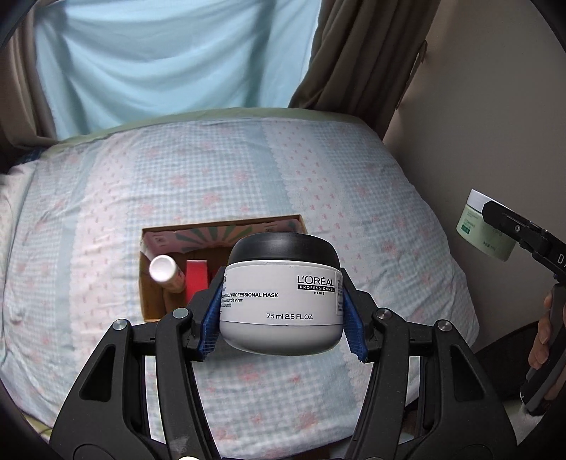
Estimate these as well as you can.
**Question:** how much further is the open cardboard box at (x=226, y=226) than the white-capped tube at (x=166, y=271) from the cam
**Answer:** Approx. 9.1 centimetres.

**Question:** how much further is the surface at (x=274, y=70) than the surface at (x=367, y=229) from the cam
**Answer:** Approx. 27.9 centimetres.

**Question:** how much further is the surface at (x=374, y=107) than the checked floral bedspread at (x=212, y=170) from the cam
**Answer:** Approx. 33.4 centimetres.

